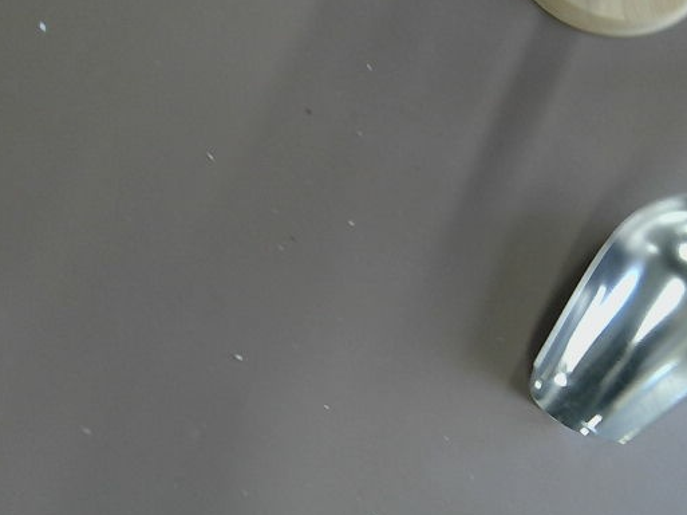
the depth at point (150, 165)?
A) 8.6 in
B) 21.1 in
C) 5.5 in
D) 13.5 in
D
the camera and point (616, 216) less than 20 in apart?
A) No
B) Yes
B
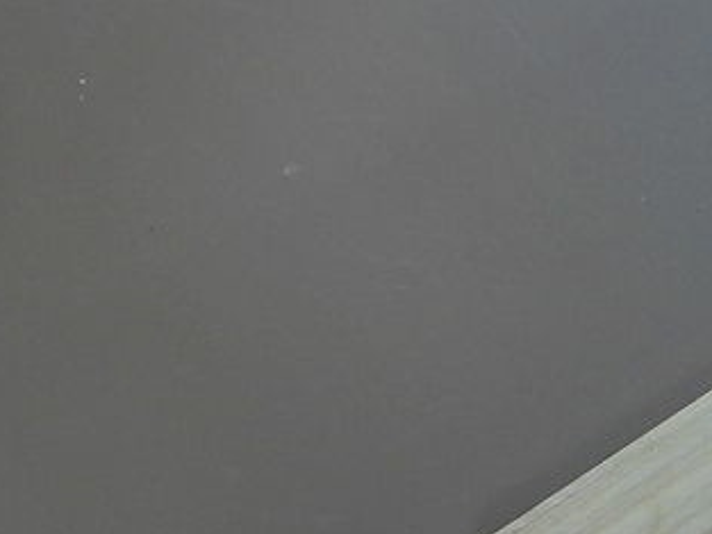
the depth at point (7, 244)?
A) 16.2 in
B) 9.0 in
A
the camera and point (233, 260) less than 10 in apart?
A) Yes
B) No
B
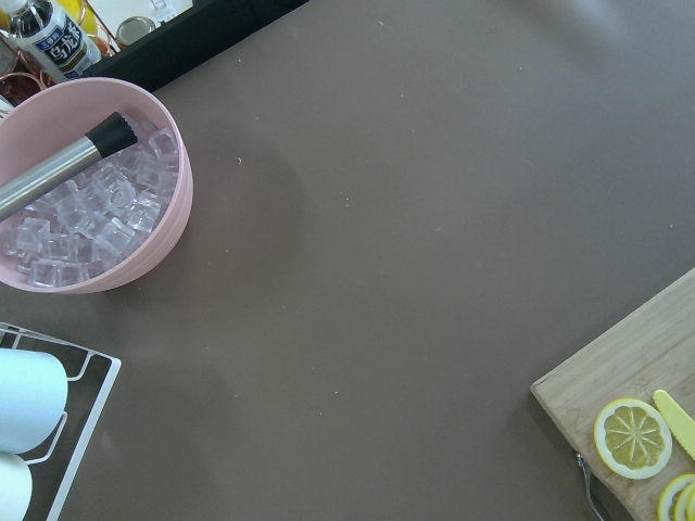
the depth at point (440, 365)?
A) 33.1 in
B) 17.5 in
B
the camera and point (118, 474) less than 11 in apart?
A) Yes
B) No
B
